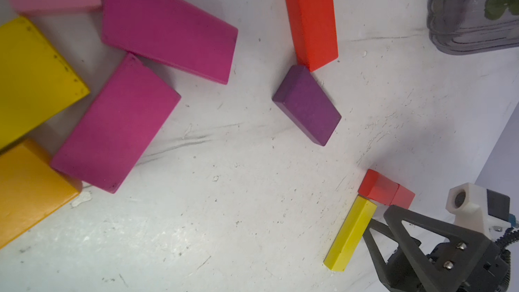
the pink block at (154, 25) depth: 107 millimeters
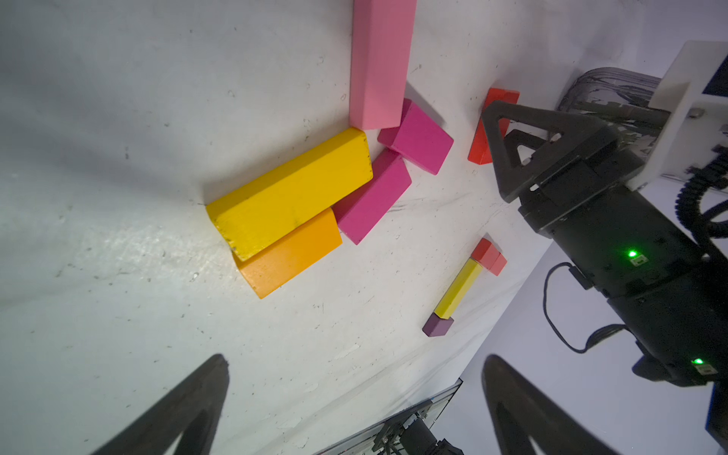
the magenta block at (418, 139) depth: 169 millimeters
